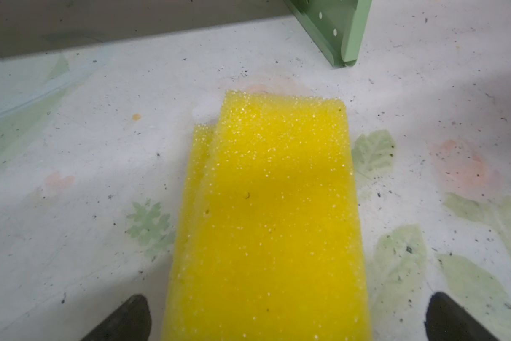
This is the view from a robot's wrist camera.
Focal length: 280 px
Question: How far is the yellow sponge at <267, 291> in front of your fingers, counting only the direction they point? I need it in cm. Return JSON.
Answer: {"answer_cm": 0.6}

